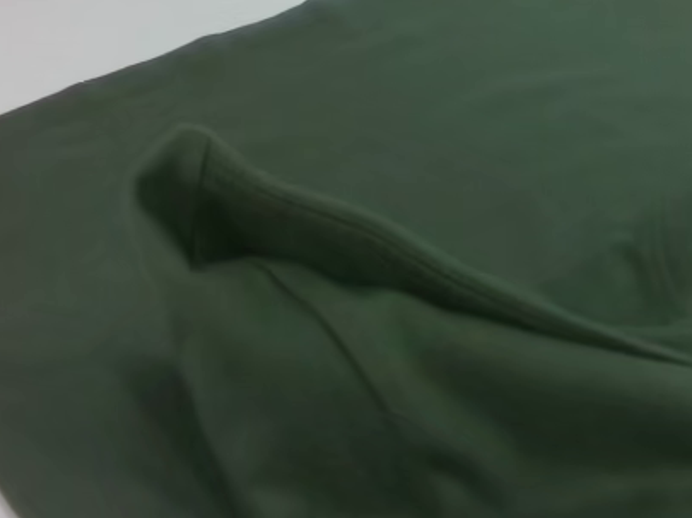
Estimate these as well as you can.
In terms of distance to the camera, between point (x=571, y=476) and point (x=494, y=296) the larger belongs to point (x=494, y=296).
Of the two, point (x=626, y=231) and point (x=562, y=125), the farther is point (x=562, y=125).
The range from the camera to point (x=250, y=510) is 27.6 centimetres.
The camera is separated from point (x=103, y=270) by 36.4 centimetres.
